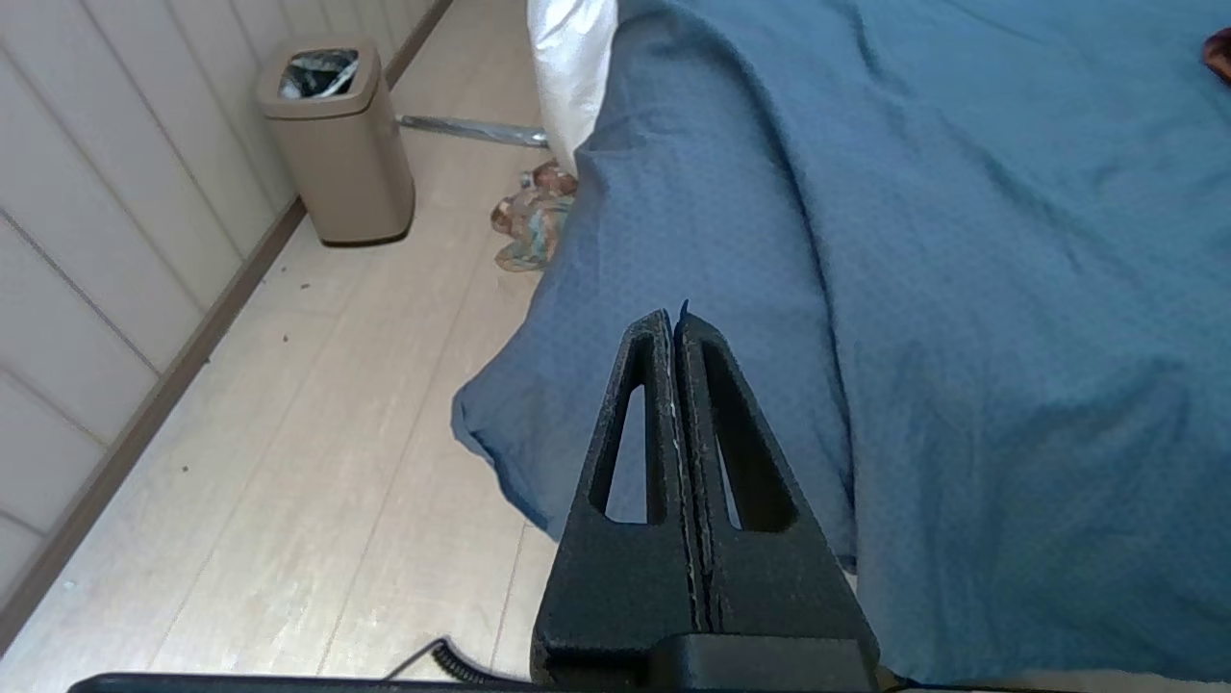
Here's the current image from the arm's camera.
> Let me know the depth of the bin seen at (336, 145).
109.7 cm
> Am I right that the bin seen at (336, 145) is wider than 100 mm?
Yep
